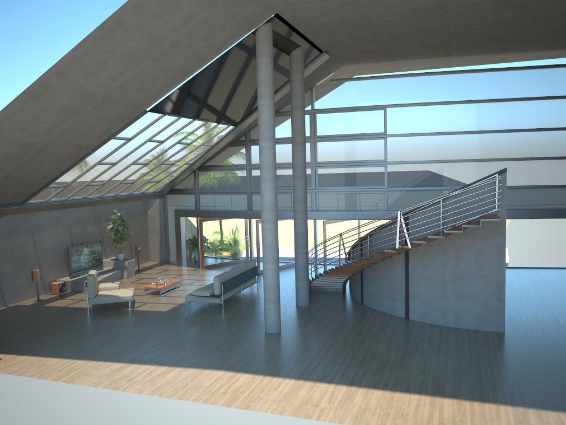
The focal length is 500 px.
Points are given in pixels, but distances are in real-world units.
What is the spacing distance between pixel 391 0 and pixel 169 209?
1295cm

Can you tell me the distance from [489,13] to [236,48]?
18.9ft

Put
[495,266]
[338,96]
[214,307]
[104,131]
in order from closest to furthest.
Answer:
[495,266]
[104,131]
[214,307]
[338,96]

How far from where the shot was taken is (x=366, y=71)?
17.6 meters

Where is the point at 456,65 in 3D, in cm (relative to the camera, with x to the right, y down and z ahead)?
(592, -502, 1695)

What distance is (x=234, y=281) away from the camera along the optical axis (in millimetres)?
14086

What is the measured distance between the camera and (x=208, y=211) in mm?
18898

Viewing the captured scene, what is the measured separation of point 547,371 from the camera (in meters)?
8.89

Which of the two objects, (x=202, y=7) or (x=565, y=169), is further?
(x=565, y=169)

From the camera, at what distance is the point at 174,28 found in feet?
30.4

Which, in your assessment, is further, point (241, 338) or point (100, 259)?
point (100, 259)

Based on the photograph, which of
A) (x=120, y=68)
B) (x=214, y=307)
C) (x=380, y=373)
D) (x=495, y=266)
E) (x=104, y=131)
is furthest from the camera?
(x=214, y=307)

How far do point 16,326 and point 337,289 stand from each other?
888cm

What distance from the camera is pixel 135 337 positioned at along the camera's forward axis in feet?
37.2

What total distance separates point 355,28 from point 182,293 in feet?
30.1

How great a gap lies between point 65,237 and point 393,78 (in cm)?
1209

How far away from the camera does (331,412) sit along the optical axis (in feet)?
24.9

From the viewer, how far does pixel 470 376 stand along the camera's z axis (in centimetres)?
879

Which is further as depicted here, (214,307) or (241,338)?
(214,307)

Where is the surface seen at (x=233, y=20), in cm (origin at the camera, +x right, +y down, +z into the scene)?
(-100, -390, 1010)

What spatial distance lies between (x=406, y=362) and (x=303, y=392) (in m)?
2.35

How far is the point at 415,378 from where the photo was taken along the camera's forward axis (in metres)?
8.76

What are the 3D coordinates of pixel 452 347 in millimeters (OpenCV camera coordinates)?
(3485, 2772, 10195)
